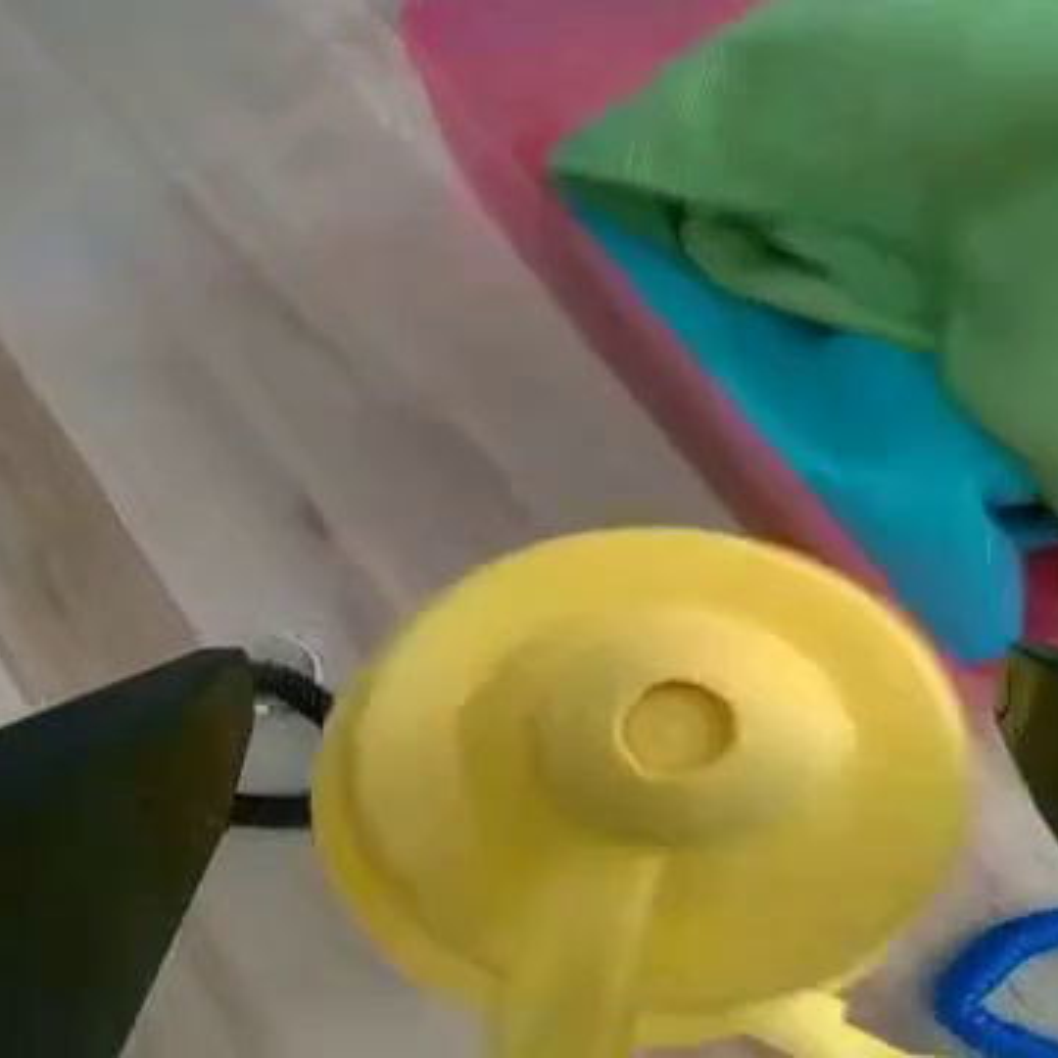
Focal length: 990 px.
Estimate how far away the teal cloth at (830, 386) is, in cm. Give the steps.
Real span ≈ 4.2 cm
Opposite edges: (767, 442), (885, 340)
Span in the image = √((885 − 767)² + (442 − 340)²) = 156 px
Distance from the camera = focal length × real span / span in the image = 990 × 4.2 / 156 = 26.7 cm
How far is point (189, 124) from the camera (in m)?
0.301
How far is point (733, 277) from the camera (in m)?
0.264
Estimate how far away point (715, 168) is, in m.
0.245
